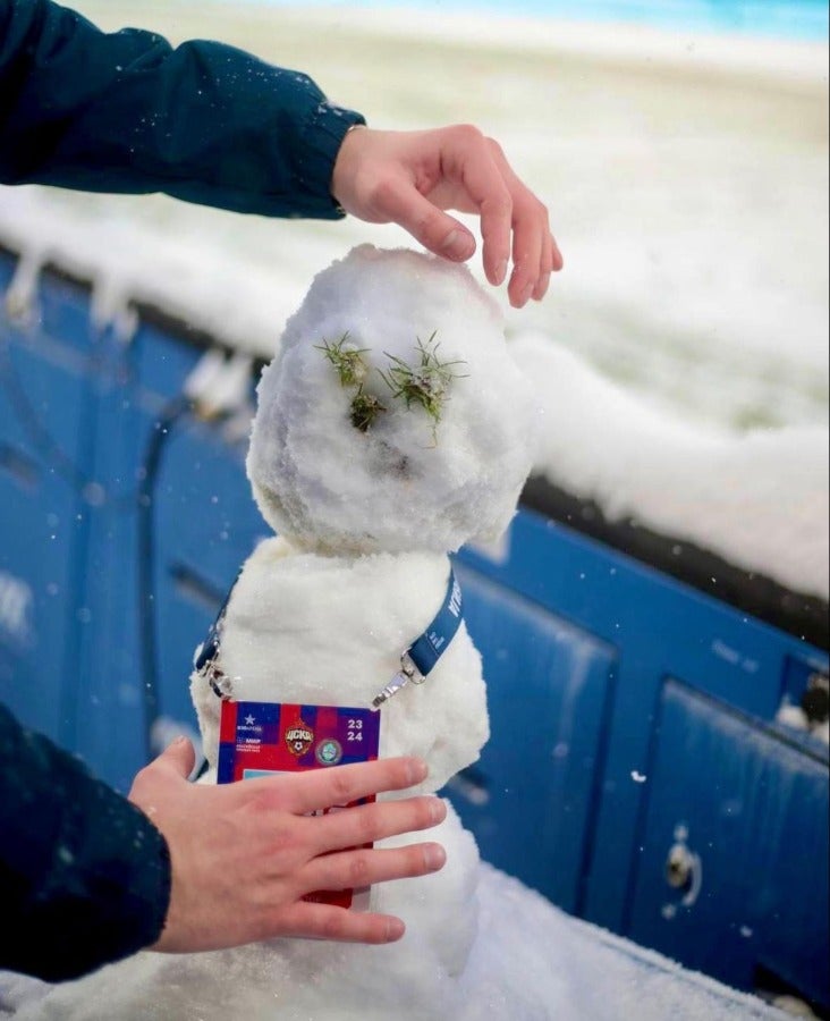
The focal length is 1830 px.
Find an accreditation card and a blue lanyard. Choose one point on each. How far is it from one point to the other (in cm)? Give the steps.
Accreditation card: at (298, 752), depth ~ 125.2 cm
Blue lanyard: at (409, 658), depth ~ 126.3 cm
Gap across the image ~ 9.9 cm
Depth gap = 126.3 - 125.2 = 1.1 cm
Total distance = sqrt(gap across the image**2 + depth gap**2) = sqrt(9.9**2 + 1.1**2) = 10.0 cm
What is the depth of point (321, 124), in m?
1.36
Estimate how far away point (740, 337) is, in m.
1.78
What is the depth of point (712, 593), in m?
1.70
